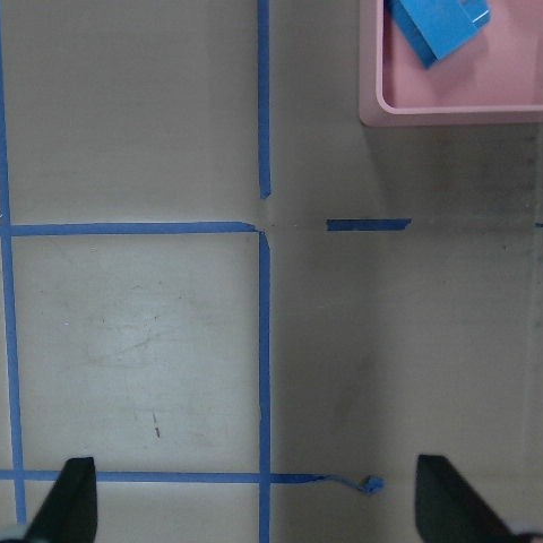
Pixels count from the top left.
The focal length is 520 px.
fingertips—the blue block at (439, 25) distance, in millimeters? 395 mm
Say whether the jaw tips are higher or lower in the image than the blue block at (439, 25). lower
